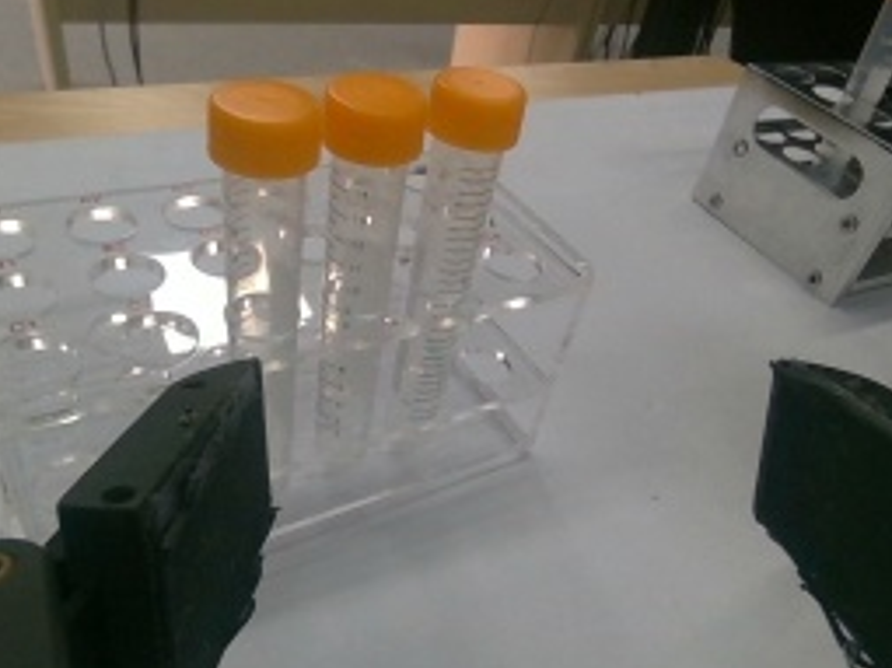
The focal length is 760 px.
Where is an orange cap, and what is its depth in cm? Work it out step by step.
Position in the image: (260, 110)
Endpoints: (208, 129), (320, 129)
Apparent span = 320 − 208 = 112 px
Physical span ≈ 2.0 cm
Depth = focal length × physical span ÷ apparent span = 760 × 2.0 ÷ 112 = 13.6 cm
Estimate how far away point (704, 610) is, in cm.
21.9
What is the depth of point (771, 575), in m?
0.232
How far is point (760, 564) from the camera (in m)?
0.234
